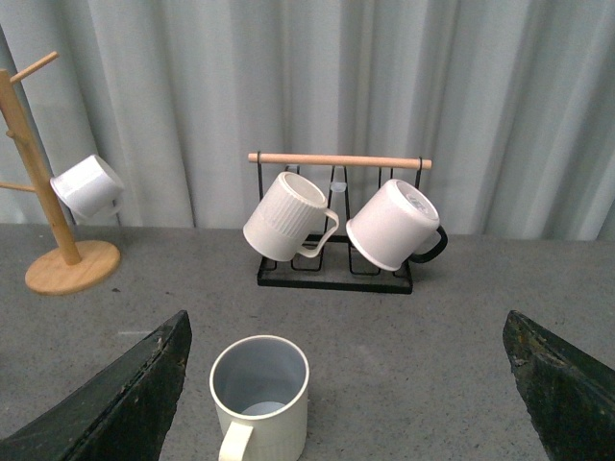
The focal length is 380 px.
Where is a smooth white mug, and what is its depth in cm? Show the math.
Location: (398, 218)
Endpoints: (369, 260), (429, 201)
Span in the image = √((429 − 369)² + (260 − 201)²) = 84 px
True span ≈ 10.7 cm
Distance = focal length × true span / span in the image = 380 × 10.7 / 84 = 48.4 cm
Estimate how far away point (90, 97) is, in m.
0.603
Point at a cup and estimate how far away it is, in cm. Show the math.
Location: (291, 208)
Endpoints: (268, 258), (317, 187)
Span in the image = √((317 − 268)² + (258 − 187)²) = 86 px
True span ≈ 11.4 cm
Distance = focal length × true span / span in the image = 380 × 11.4 / 86 = 50.4 cm
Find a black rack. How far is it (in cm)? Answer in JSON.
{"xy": [347, 271], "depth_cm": 58.5}
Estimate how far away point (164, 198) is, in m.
0.672
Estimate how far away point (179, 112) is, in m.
0.612
